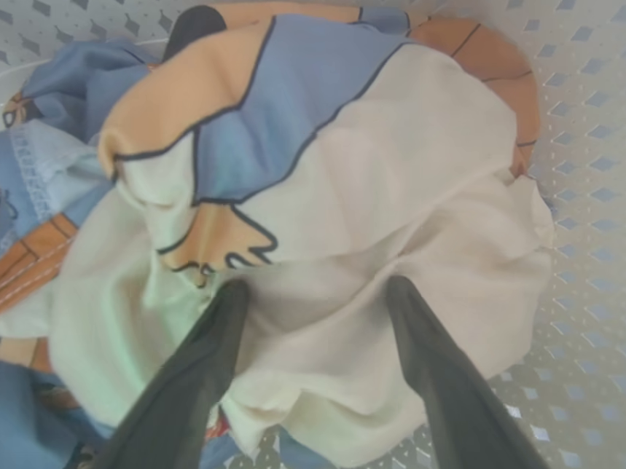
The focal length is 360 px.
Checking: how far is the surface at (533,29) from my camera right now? ~0.110 meters
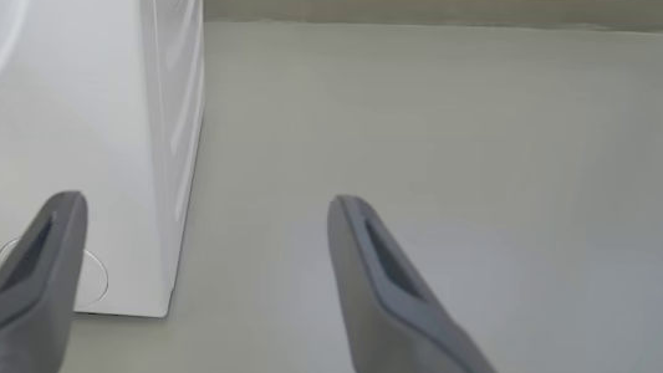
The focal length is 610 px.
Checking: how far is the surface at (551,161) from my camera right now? ~0.885 meters
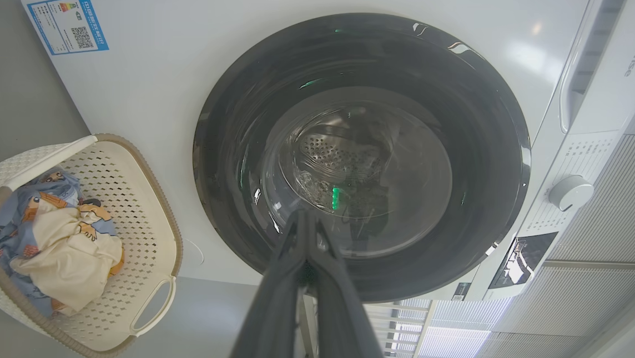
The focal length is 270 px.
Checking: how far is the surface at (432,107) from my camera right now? ~0.329 meters
